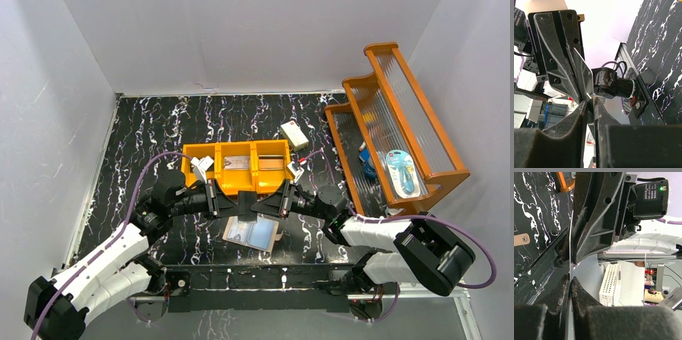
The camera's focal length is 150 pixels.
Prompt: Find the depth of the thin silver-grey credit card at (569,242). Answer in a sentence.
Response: Measured from the camera, the thin silver-grey credit card at (569,242) is 16.0 cm away.

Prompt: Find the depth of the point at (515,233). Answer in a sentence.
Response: Measured from the camera, the point at (515,233) is 30.6 cm away.

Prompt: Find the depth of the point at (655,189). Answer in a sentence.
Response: Measured from the camera, the point at (655,189) is 25.2 cm away.

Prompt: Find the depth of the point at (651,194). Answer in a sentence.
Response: Measured from the camera, the point at (651,194) is 25.5 cm away.

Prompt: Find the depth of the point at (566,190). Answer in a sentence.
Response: Measured from the camera, the point at (566,190) is 48.1 cm away.

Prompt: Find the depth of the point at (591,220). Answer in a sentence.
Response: Measured from the camera, the point at (591,220) is 16.9 cm away.

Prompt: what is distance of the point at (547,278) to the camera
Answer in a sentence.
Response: By my estimate, the point at (547,278) is 41.7 cm from the camera.

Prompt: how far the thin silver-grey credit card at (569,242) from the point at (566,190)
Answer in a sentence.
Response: A string stretched from the thin silver-grey credit card at (569,242) to the point at (566,190) would measure 38.3 cm.

